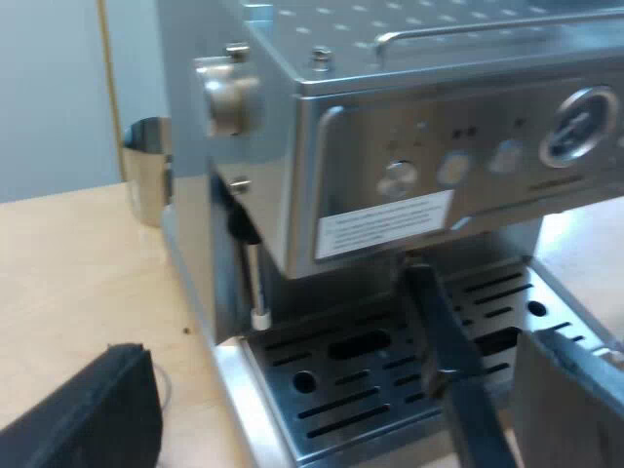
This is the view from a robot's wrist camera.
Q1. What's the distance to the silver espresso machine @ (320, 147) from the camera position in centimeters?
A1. 22.4 cm

